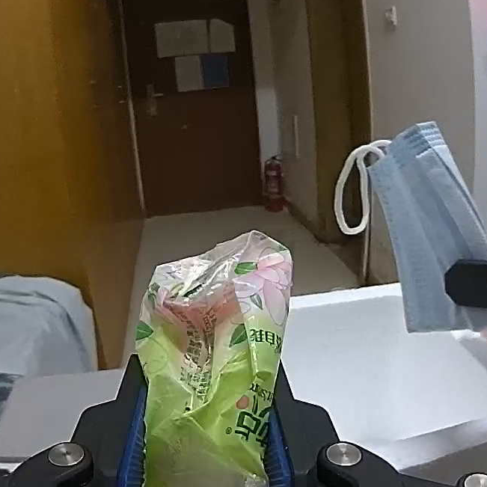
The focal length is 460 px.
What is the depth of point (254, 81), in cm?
366.3
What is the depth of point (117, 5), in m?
3.19
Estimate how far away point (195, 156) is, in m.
3.83
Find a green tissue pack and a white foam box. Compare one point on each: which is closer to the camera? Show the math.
Green tissue pack: at (211, 386), depth ≈ 9.5 cm
White foam box: at (439, 386), depth ≈ 26.2 cm
Comparison: 9.5 < 26.2
Answer: green tissue pack
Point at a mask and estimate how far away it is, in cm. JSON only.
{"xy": [432, 229], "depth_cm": 17.6}
